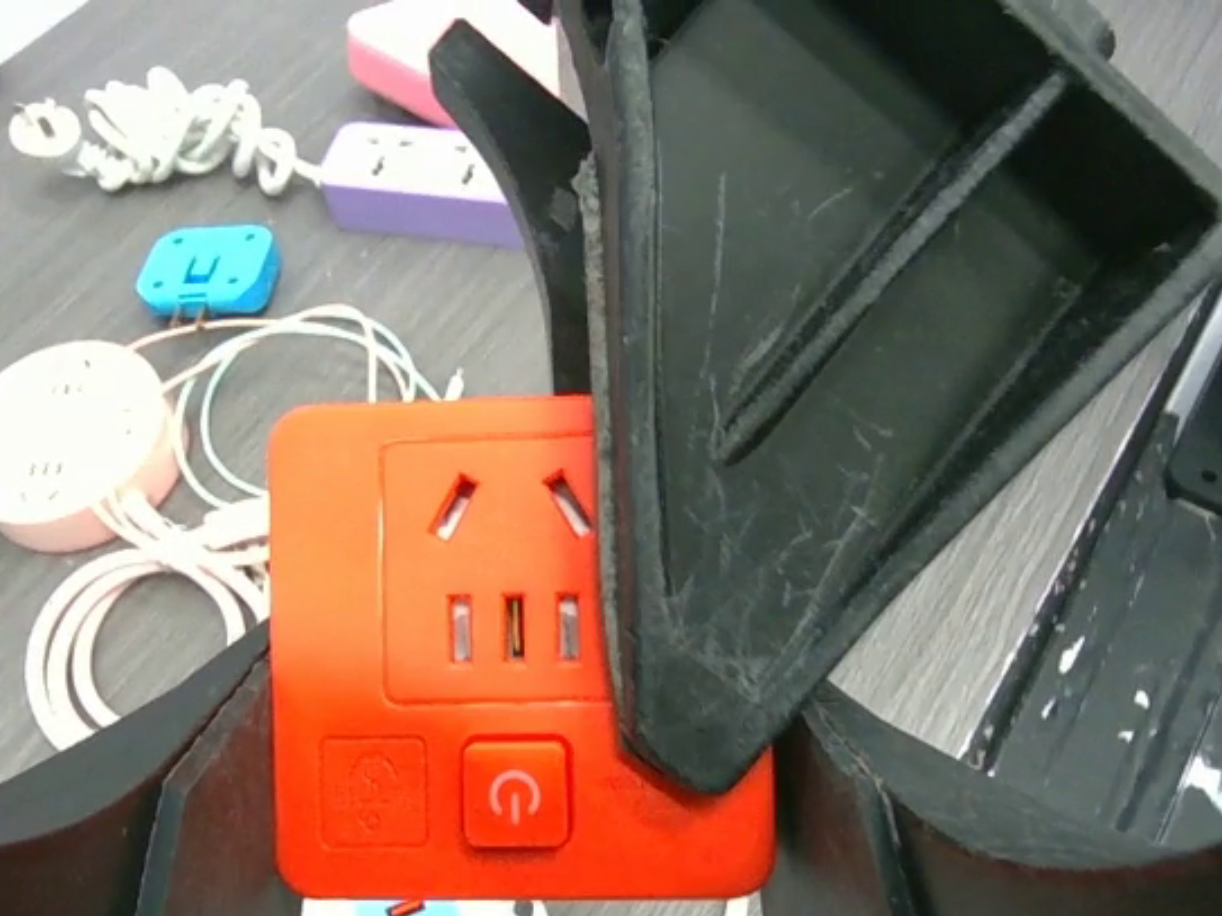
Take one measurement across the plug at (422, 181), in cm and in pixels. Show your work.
Physical size ≈ 5.8 cm
Edge pixels: (417, 238), (428, 128)
Size in pixels = √((428 - 417)² + (238 - 128)²) = 111 px
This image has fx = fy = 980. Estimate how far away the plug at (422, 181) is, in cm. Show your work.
Depth = focal length × physical size / size in pixels = 980 × 5.8 / 111 = 51.2 cm
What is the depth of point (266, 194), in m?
0.55
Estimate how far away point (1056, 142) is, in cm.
10.3
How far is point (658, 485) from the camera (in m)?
0.10
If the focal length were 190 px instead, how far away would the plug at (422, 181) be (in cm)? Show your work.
Depth = focal length × physical size / size in pixels = 190 × 5.8 / 111 = 9.9 cm
